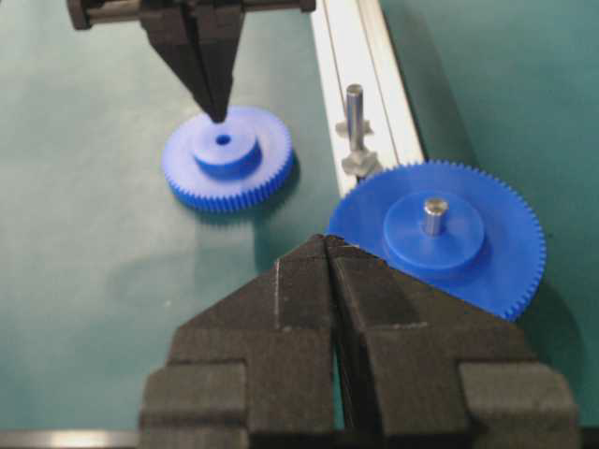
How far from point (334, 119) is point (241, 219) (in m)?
0.113

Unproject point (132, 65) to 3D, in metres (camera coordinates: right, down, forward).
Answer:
(-0.149, -0.153, 0.556)

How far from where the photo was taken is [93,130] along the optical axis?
1.666 feet

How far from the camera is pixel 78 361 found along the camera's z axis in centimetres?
37.6

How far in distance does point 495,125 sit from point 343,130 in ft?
0.383

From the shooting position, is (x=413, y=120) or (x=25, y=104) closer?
(x=413, y=120)

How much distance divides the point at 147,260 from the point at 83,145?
0.141m

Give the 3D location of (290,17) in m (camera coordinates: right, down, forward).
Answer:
(-0.005, -0.203, 0.571)

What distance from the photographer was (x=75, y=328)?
39.0 cm

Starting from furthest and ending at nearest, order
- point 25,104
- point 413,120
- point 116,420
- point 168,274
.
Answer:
point 25,104
point 413,120
point 168,274
point 116,420

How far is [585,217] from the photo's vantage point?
39.9 centimetres

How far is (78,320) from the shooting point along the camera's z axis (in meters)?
0.394

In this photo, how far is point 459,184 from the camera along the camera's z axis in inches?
14.50

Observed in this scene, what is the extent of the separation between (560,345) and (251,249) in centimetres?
19.9

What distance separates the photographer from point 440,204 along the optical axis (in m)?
0.326

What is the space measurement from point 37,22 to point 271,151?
1.116 ft

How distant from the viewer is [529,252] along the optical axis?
33.2 centimetres

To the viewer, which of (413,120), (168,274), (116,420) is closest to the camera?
(116,420)

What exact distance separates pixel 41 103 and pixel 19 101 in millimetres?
23

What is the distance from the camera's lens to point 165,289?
0.400 metres

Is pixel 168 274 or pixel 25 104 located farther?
pixel 25 104

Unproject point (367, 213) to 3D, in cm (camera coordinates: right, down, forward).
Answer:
(4.3, -1.2, 36.2)

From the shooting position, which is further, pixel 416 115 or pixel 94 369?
pixel 416 115
